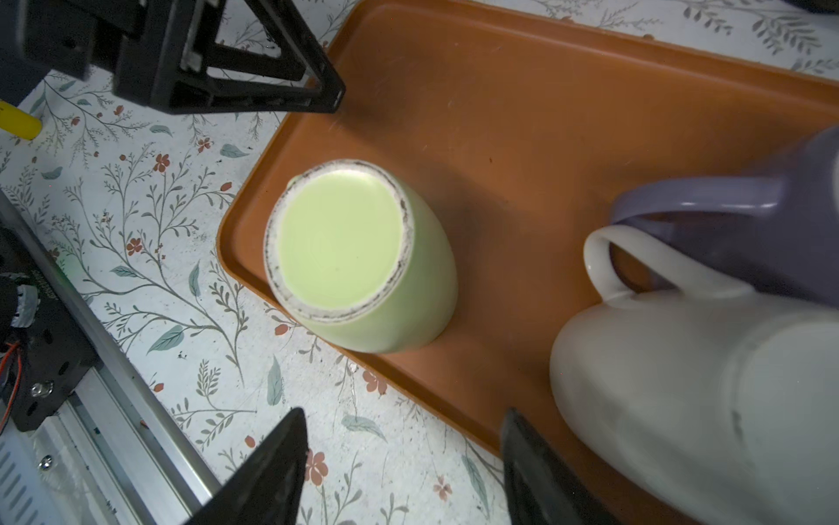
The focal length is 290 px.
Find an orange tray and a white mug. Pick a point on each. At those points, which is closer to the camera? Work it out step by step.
Orange tray: at (522, 115), depth ≈ 21.5 cm
White mug: at (695, 374), depth ≈ 9.0 cm
Depths: 9.0 < 21.5
Closer to the camera: white mug
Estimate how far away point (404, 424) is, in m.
0.182
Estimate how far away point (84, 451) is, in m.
0.218
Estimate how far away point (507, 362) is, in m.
0.176
